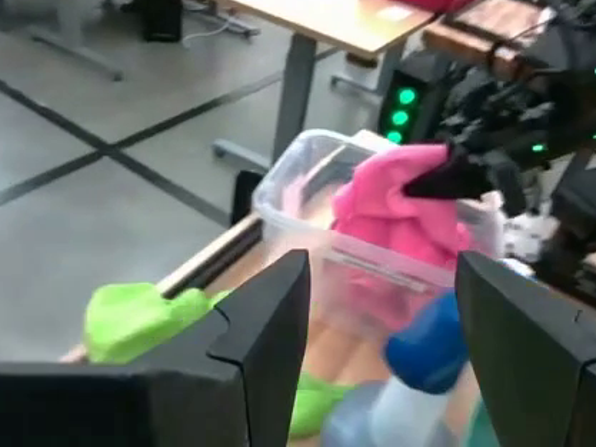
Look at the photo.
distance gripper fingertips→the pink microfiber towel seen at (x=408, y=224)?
41.4 centimeters
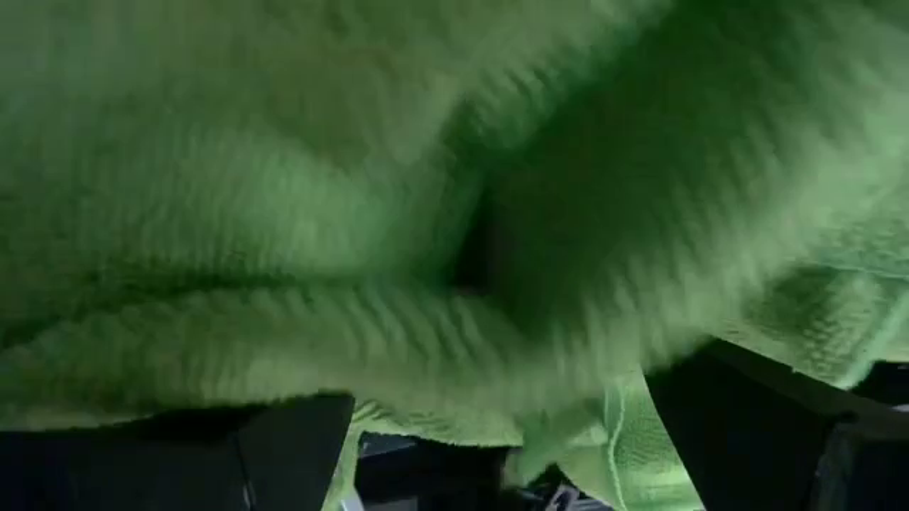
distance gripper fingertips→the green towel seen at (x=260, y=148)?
7.0 centimeters
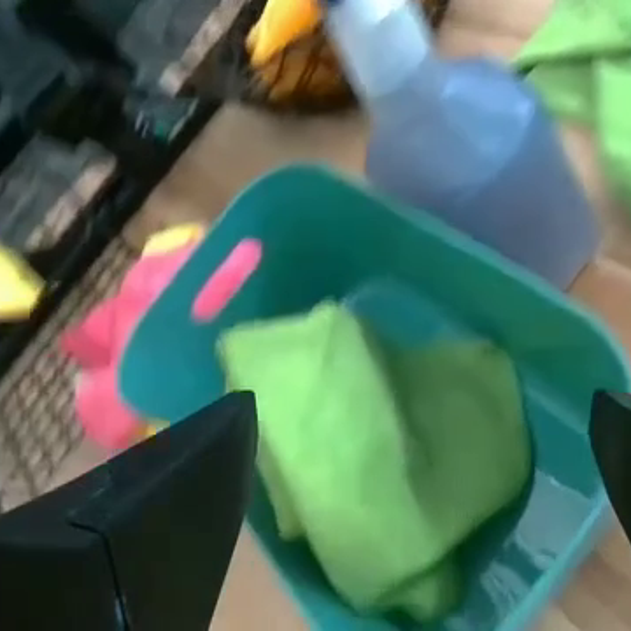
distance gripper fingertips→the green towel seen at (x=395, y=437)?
19.0 centimeters
